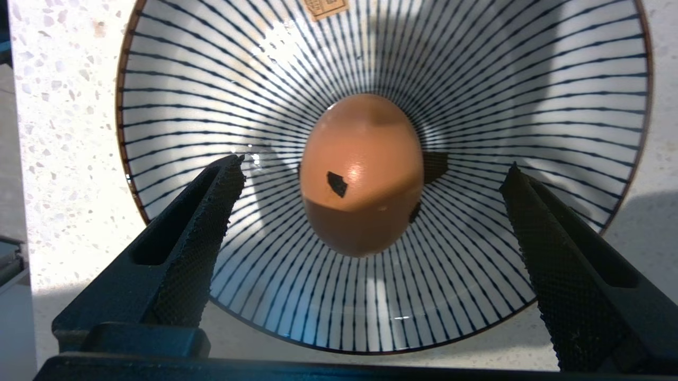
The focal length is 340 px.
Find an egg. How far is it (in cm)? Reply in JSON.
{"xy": [361, 171], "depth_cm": 10.2}
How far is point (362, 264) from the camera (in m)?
0.164
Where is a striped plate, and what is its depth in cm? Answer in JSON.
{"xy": [514, 75], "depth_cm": 12.6}
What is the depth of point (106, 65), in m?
0.137
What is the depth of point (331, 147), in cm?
10.5
